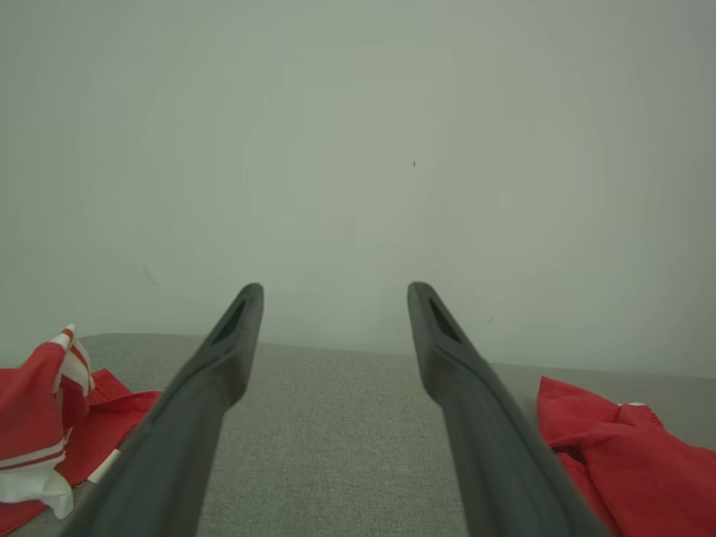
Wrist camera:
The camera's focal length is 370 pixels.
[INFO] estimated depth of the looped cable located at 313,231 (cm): Not in frame
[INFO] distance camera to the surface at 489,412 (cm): 7
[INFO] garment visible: Yes
